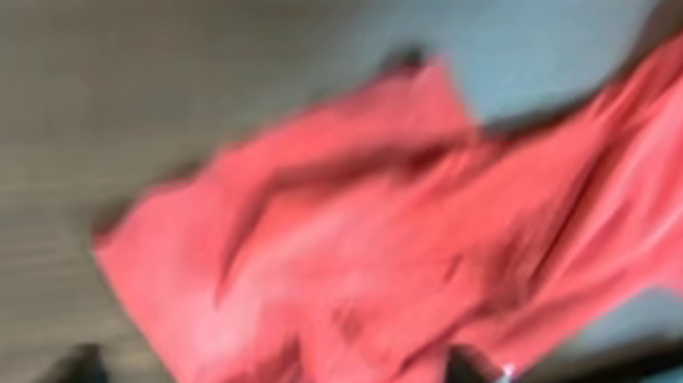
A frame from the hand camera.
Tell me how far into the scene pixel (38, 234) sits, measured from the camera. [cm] 31.7 centimeters
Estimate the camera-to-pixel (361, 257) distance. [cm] 40.7 centimeters
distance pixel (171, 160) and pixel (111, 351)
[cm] 10.4 centimeters
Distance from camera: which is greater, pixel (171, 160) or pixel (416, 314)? Pixel (416, 314)
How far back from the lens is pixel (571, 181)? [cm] 43.3 centimeters
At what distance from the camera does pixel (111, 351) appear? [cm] 36.4 centimeters
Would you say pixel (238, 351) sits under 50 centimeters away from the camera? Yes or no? Yes
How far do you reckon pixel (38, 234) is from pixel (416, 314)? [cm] 21.7 centimeters
